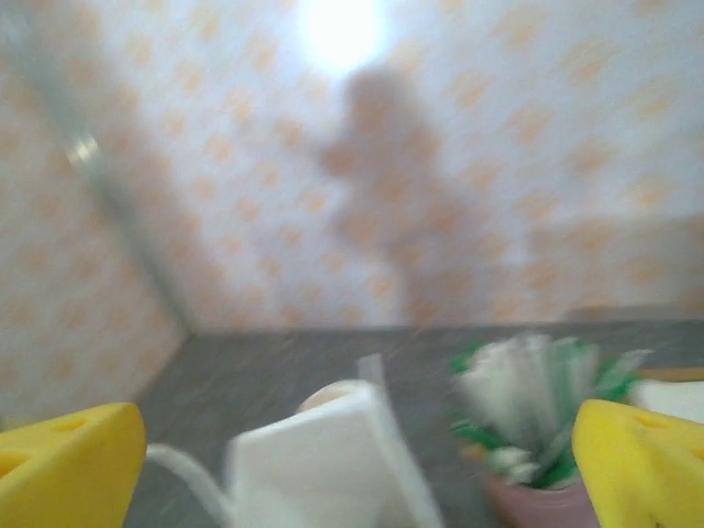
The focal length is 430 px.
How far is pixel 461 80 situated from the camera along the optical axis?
1.898ft

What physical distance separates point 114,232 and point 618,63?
36.20 inches

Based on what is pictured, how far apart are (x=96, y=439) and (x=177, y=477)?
693mm

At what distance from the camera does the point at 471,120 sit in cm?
60.2

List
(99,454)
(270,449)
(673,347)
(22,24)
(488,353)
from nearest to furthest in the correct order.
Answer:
(99,454) < (270,449) < (488,353) < (673,347) < (22,24)

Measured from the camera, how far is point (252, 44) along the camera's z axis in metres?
0.641

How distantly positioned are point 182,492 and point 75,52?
75.3 cm

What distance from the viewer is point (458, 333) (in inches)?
30.06

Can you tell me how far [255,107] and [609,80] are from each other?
50.5 cm

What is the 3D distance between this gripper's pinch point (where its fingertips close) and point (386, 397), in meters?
0.620

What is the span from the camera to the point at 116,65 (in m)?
0.731

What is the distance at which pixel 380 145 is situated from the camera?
26.08 inches

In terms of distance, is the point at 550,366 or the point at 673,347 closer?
the point at 550,366

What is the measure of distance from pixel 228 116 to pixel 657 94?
0.615 m

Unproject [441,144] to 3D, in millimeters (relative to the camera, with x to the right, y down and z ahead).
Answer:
(125, -171, 633)

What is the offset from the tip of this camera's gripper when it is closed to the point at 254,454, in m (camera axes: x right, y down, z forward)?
(-0.081, 0.118, 0.244)

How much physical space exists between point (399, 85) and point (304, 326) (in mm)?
522

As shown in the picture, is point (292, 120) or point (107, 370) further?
point (107, 370)

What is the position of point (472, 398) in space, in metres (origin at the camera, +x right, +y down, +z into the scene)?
(0.110, 0.131, 0.407)

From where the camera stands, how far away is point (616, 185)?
0.589m

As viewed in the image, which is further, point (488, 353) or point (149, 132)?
point (149, 132)

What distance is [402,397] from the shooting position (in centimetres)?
67.3

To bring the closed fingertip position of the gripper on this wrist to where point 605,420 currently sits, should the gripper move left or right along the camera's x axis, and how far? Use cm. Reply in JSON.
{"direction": "right", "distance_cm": 4.8}

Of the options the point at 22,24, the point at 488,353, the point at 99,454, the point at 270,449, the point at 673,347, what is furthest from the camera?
the point at 22,24

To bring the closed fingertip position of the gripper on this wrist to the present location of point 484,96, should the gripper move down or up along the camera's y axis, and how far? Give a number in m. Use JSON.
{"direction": "up", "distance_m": 0.258}

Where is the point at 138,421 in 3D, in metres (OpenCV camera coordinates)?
(-0.047, 0.035, 0.092)

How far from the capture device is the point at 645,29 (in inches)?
19.29
